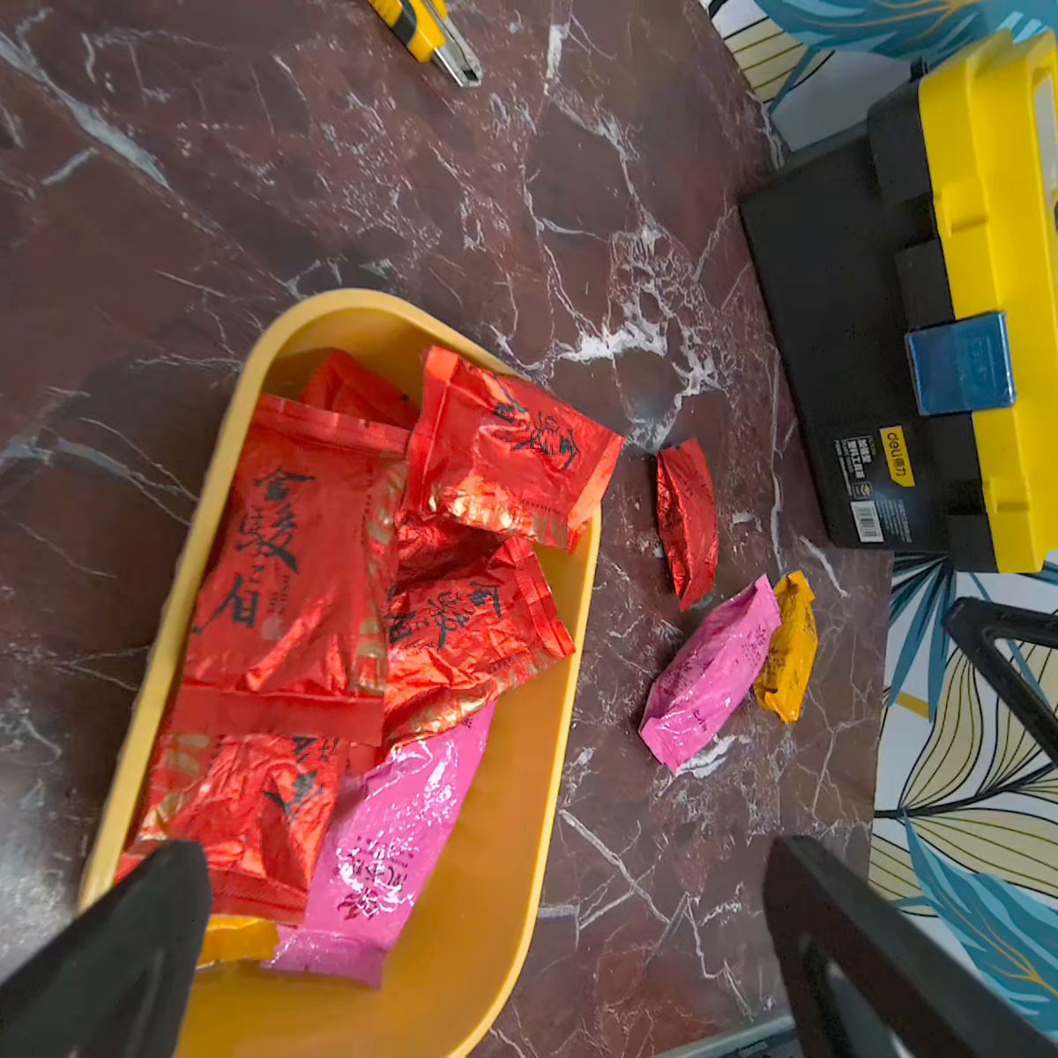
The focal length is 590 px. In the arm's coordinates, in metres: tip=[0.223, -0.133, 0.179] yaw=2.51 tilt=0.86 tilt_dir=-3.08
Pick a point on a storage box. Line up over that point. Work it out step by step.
Storage box: at (542, 750)
Where the gripper would land: (269, 738)
Offset right in the picture ≈ 0.126 m
Offset up in the picture ≈ -0.033 m
Picture right, in the arm's axes = (cos(yaw), sin(yaw)) = (cos(2.51), sin(2.51)) = (-0.807, 0.590)
Picture up, in the arm's axes = (-sin(yaw), cos(yaw)) = (-0.590, -0.807)
Move = offset right × picture right + offset up × picture up = 0.126 × (-0.807, 0.590) + (-0.033) × (-0.590, -0.807) = (-0.082, 0.101) m
Target = tip + move = (0.223, -0.133) + (-0.082, 0.101) = (0.141, -0.032) m
Length of the move = √((-0.082)² + 0.101²) = 0.130 m
Already lined up (within 0.02 m)? 0.130 ≥ 0.02, so no
